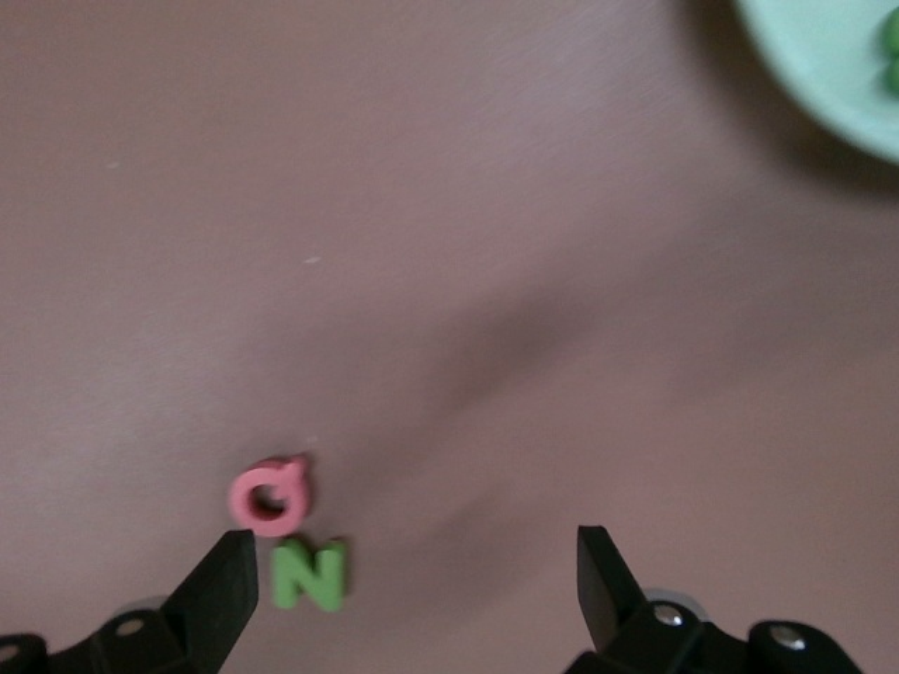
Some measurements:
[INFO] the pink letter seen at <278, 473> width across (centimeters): 3.6
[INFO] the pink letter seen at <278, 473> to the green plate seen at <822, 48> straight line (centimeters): 26.6
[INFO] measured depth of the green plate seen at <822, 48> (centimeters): 19.2
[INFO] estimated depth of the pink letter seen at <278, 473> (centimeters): 23.4
